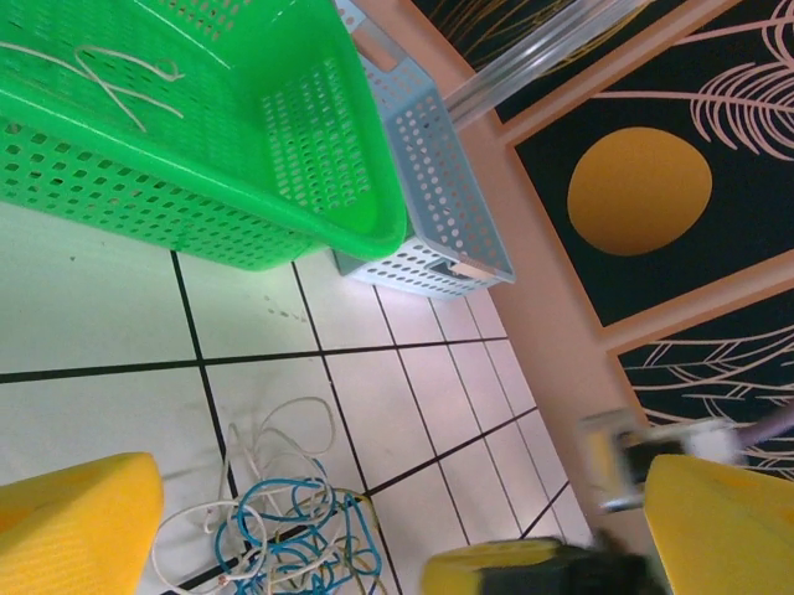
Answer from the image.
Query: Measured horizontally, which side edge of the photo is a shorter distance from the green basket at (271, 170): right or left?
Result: Left
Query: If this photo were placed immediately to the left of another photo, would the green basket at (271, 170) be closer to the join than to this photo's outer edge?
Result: No
